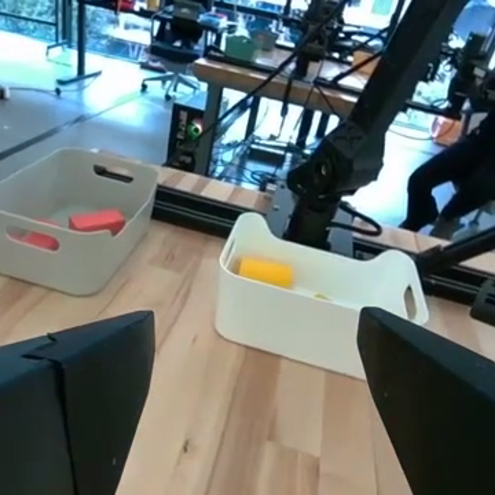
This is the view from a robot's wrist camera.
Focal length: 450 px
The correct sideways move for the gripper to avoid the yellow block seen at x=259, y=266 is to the left.
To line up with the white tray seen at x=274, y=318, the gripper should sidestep right.
